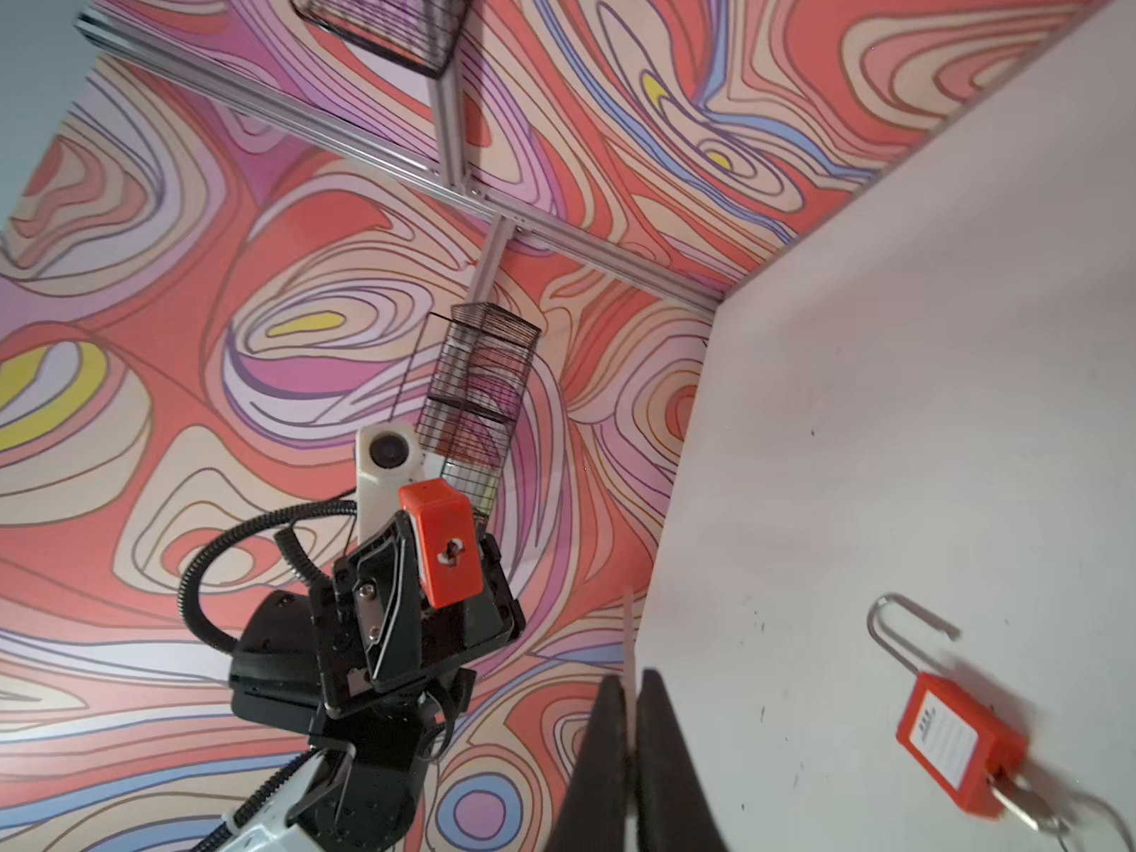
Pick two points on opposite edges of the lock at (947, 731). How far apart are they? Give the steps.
True span: about 4.4 cm
Endpoints: (912, 755), (986, 707)
Apparent span = sqrt((986 - 912)^2 + (755 - 707)^2) = 88 px
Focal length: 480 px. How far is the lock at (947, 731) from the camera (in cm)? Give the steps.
Distance from the camera = focal length * true span / apparent span = 480 * 4.4 / 88 = 24.0 cm
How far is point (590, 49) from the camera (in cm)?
48.8
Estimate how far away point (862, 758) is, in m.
0.295
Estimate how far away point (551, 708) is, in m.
0.725
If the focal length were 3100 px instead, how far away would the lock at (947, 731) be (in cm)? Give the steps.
Distance from the camera = focal length * true span / apparent span = 3100 * 4.4 / 88 = 155.0 cm
